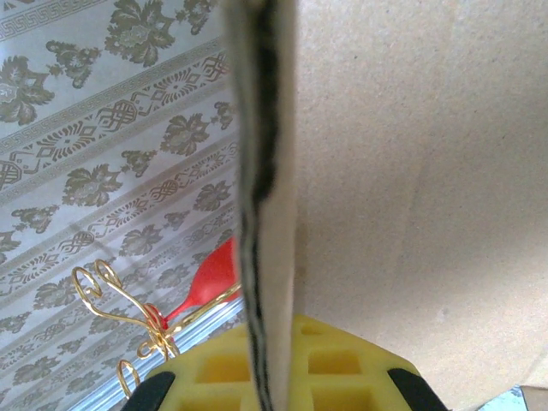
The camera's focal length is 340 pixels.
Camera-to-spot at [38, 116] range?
~329 millimeters.
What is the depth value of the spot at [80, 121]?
~356 millimeters.
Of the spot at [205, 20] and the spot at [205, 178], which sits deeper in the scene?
The spot at [205, 178].
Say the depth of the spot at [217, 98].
~444 millimeters.
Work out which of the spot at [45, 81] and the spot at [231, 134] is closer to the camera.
The spot at [45, 81].
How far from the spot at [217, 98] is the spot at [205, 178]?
~134 millimeters.
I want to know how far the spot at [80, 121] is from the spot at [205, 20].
~176 millimeters.
